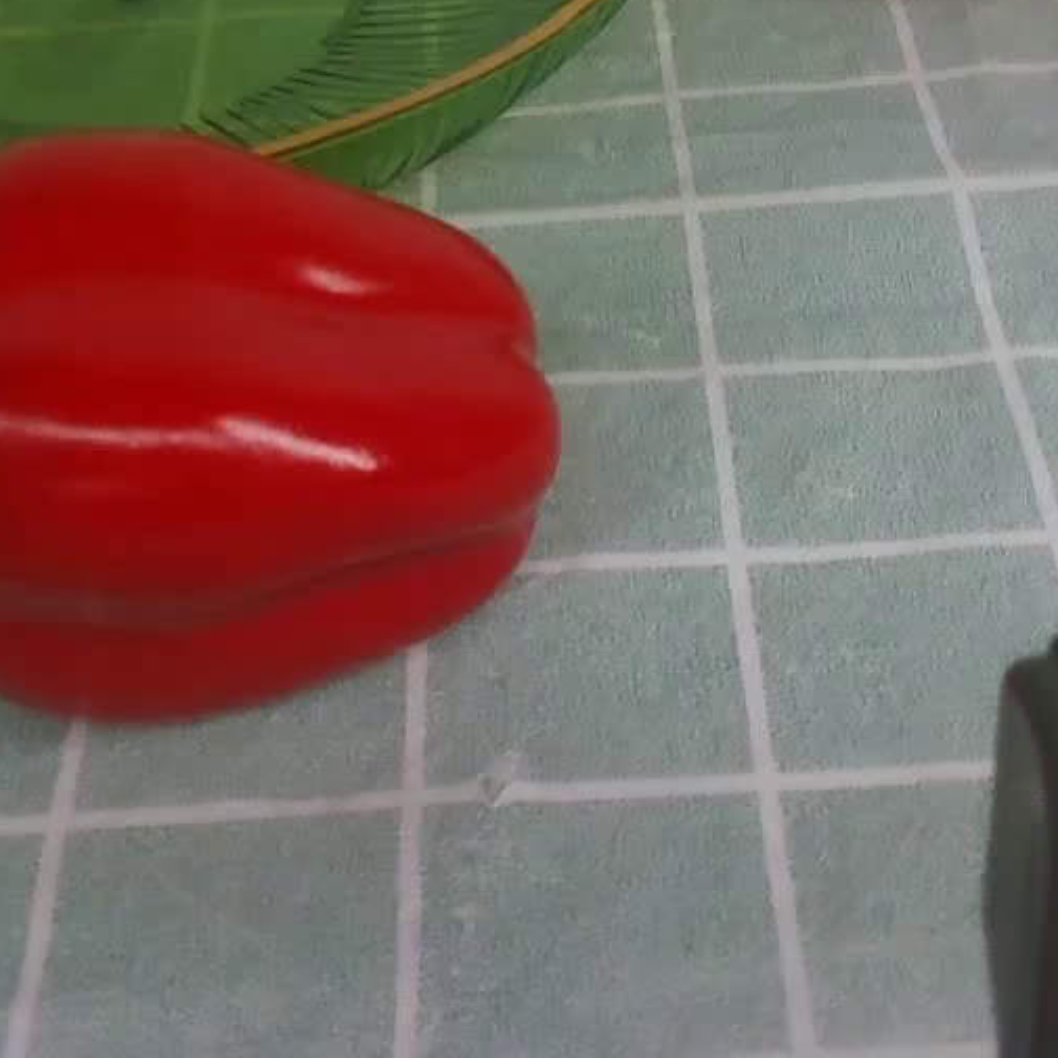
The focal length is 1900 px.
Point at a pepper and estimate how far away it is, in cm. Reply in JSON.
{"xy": [229, 436], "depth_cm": 23.2}
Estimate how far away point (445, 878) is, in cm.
24.8
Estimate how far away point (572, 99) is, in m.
0.373
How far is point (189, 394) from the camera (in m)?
0.232
